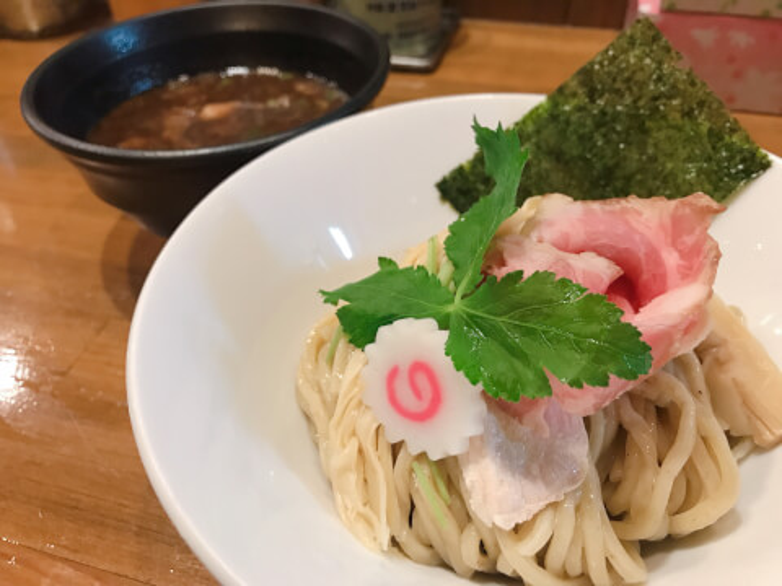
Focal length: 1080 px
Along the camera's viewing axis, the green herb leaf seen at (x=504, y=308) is 32.3 cm out.
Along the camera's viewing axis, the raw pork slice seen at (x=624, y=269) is 35.6 cm out.
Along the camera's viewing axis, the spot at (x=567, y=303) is 31.7 cm out.
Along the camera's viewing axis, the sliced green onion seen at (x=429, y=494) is 33.1 cm out.
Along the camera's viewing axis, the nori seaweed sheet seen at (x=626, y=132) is 41.2 cm out.
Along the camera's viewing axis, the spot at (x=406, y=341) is 33.1 cm out.
